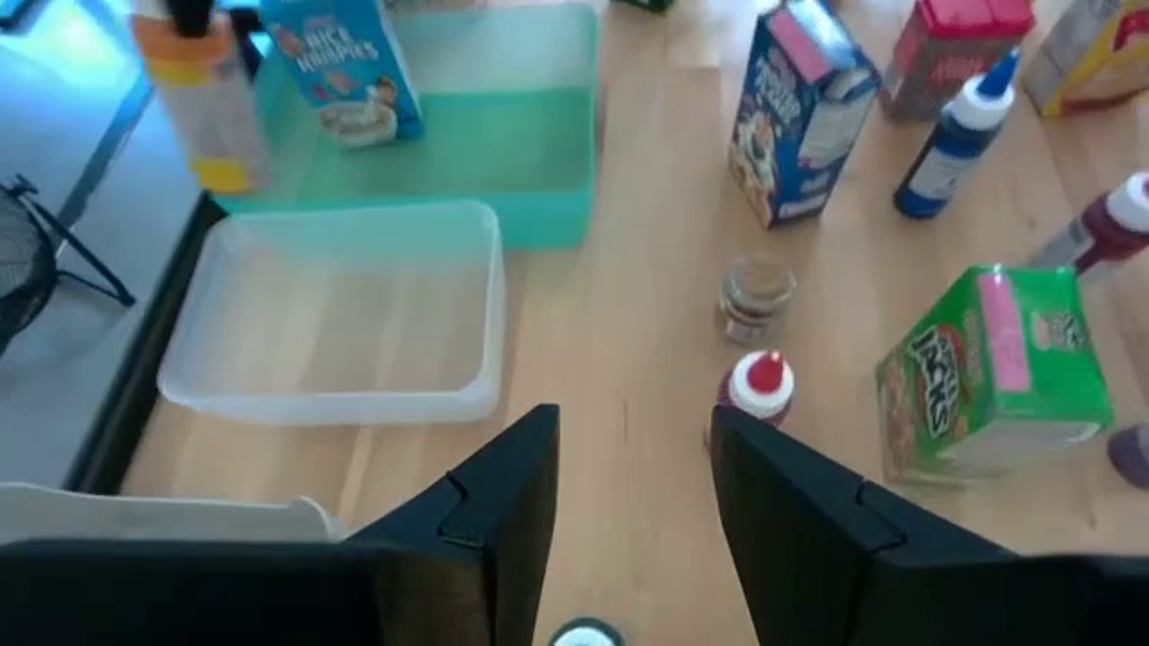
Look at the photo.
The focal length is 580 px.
In reality, the small bottle at (975, 110) is 3.2 cm wide.
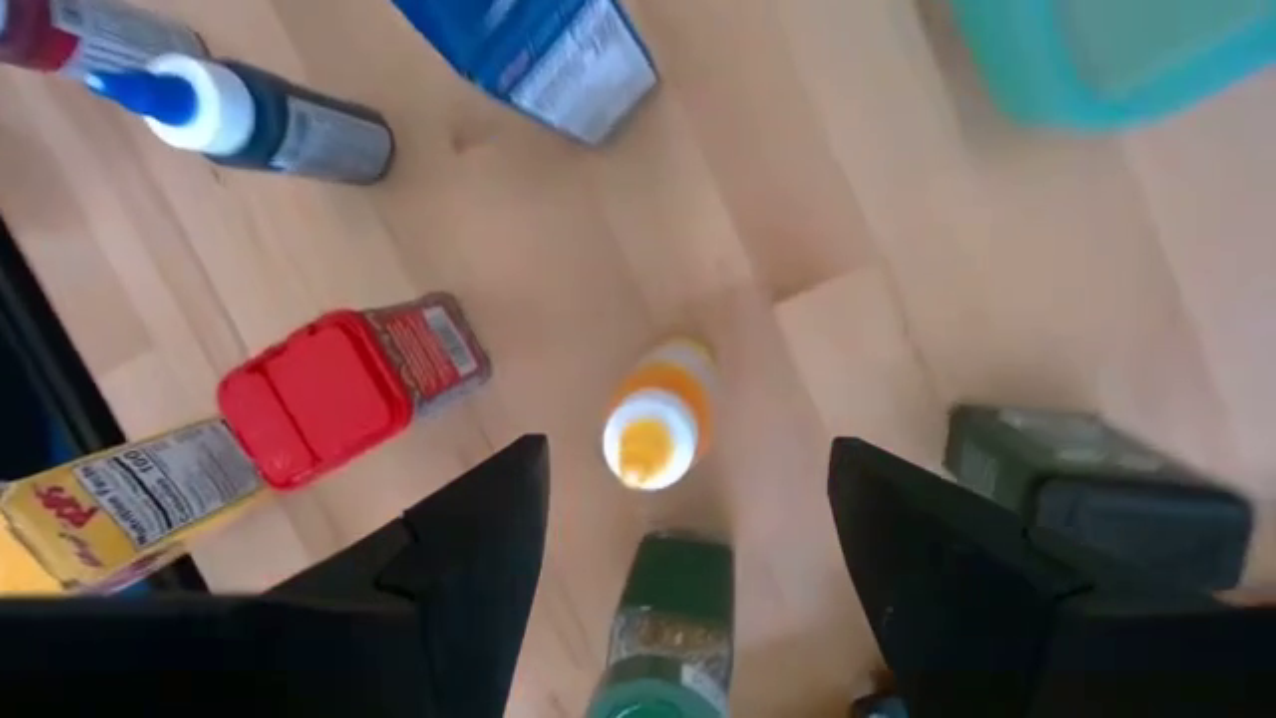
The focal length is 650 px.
In reality, the cap at (312, 399) is 4.4 cm wide.
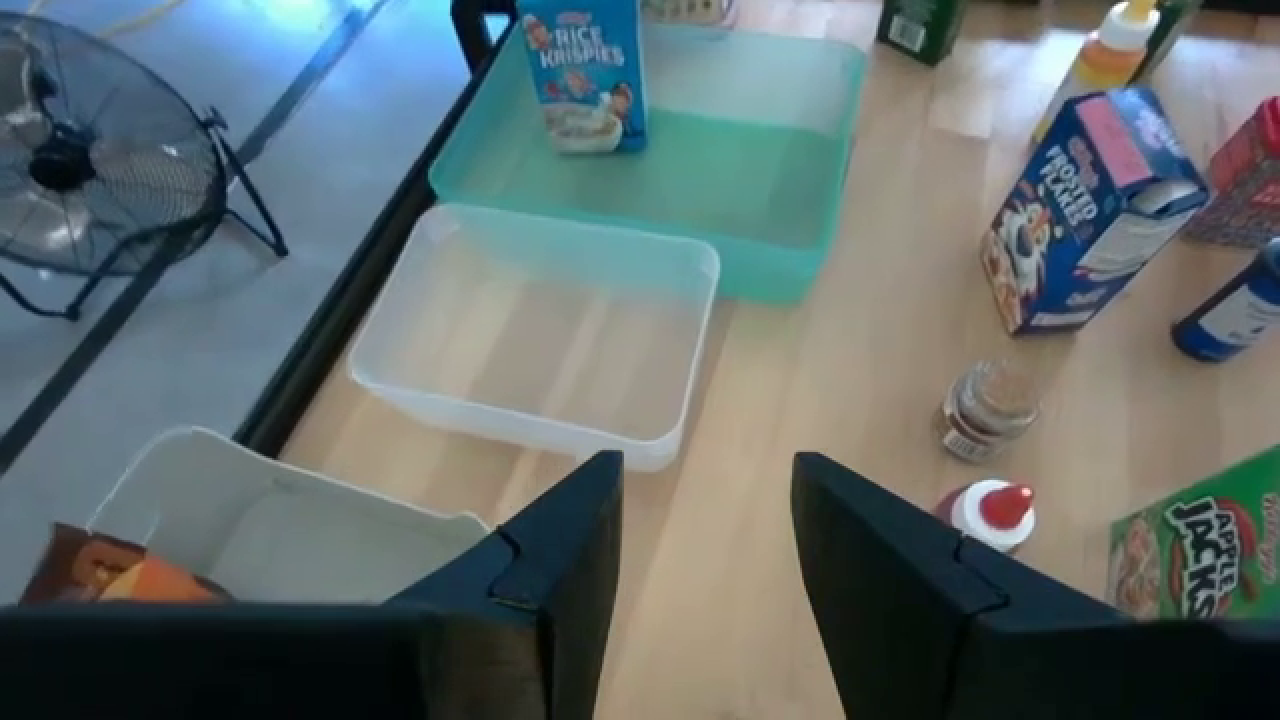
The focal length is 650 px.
In reality, the spice jar at (989, 411) is 3.9 cm wide.
